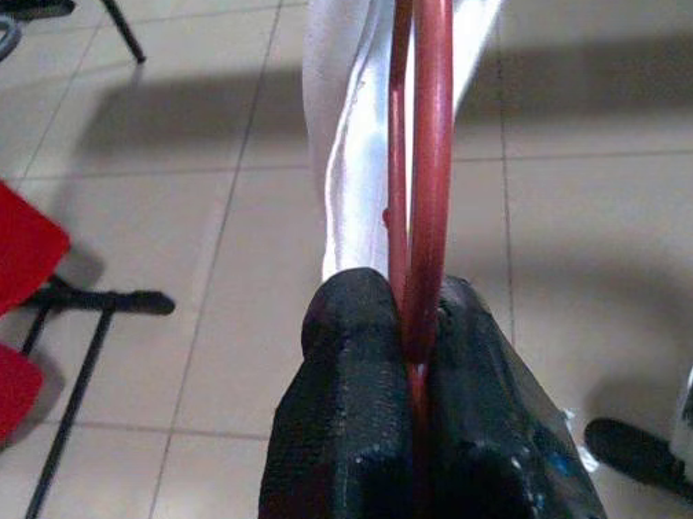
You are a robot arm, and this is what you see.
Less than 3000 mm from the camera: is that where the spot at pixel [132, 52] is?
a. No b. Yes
b.
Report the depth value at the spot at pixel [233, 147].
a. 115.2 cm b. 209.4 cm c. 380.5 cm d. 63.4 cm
a.
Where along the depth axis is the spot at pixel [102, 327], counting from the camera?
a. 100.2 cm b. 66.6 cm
a.
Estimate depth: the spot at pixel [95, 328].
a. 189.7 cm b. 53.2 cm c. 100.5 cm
c.
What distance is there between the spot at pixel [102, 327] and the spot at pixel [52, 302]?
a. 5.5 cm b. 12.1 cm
b.
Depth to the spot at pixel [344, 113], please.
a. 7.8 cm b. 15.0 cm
b.
